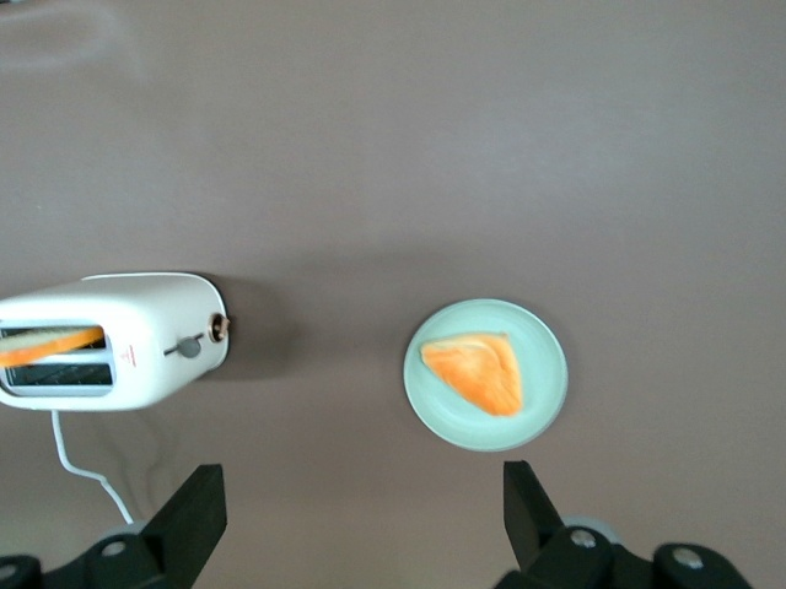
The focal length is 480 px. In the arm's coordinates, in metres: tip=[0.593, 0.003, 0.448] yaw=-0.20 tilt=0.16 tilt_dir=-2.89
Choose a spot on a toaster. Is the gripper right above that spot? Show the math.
Toaster: pixel (117, 338)
Where the gripper would land: (444, 267)
Offset right in the image ≈ -0.329 m
Offset up in the image ≈ -0.051 m
Image right, in the arm's axes = (cos(yaw), sin(yaw)) = (cos(-0.20), sin(-0.20)) = (0.980, -0.199)
Image up, in the arm's axes = (-sin(yaw), cos(yaw)) = (0.199, 0.980)
Move = offset right × image right + offset up × image up = -0.329 × (0.980, -0.199) + (-0.051) × (0.199, 0.980) = (-0.333, 0.015) m
New position = tip + move = (0.593, 0.003) + (-0.333, 0.015) = (0.260, 0.018) m
Distance to move = √((-0.333)² + 0.015²) = 0.333 m
Lined up (within 0.02 m)? 0.333 ≥ 0.02, so no
